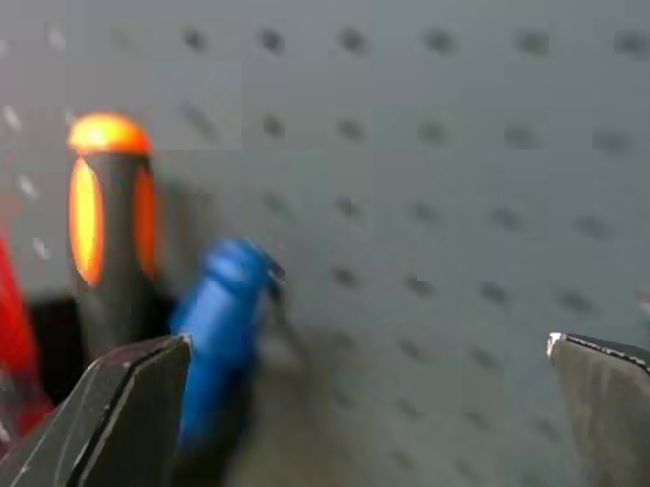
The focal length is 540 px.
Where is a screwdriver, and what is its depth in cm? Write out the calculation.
Pixel: (114, 235)
Opposite edges: (70, 237), (157, 232)
Size in pixels = √((157 - 70)² + (237 - 232)²) = 87 px
Real size ≈ 2.6 cm
Depth = focal length × real size / size in pixels = 540 × 2.6 / 87 = 16.1 cm
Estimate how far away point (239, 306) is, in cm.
17.7
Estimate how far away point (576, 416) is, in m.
0.097
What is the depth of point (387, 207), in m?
0.187
